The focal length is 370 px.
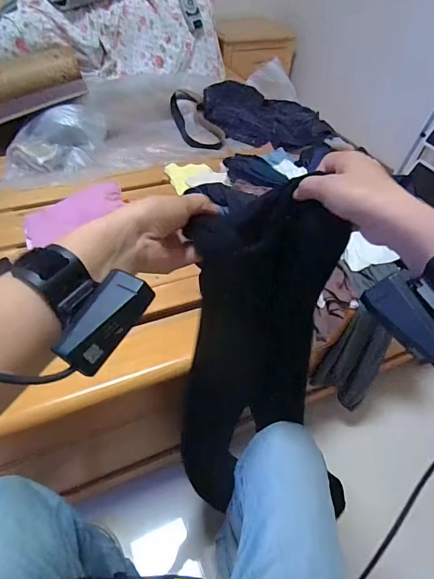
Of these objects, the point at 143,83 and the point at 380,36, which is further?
the point at 380,36

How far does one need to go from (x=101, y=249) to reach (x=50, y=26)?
141.4 centimetres

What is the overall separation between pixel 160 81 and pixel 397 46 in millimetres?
1361

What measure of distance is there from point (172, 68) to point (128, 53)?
0.180 meters

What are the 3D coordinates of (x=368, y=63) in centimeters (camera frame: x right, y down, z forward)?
(85.6, -127.8, 212.3)

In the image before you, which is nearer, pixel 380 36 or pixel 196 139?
pixel 196 139

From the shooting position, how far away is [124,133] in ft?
4.255

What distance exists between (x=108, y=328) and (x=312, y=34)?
8.964ft

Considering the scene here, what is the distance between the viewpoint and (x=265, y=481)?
523 millimetres

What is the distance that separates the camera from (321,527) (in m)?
0.479

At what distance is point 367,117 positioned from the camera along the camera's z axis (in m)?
2.223

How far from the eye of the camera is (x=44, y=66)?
1230 millimetres

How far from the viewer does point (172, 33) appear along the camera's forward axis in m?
1.470

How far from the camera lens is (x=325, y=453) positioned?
105.4 centimetres

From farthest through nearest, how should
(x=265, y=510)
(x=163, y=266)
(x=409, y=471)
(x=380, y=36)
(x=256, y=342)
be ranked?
(x=380, y=36)
(x=409, y=471)
(x=256, y=342)
(x=265, y=510)
(x=163, y=266)

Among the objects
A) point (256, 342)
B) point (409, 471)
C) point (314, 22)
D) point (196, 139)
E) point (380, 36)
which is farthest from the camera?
point (314, 22)

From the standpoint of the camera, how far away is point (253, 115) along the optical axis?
4.686 ft

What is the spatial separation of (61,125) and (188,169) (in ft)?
1.358

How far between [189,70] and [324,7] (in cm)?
121.3

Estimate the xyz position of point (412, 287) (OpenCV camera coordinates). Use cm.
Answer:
(14.7, -0.2, 28.2)

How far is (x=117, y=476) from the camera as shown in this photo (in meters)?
0.927

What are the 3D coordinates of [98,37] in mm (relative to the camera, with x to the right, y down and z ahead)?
(-428, -912, 1356)
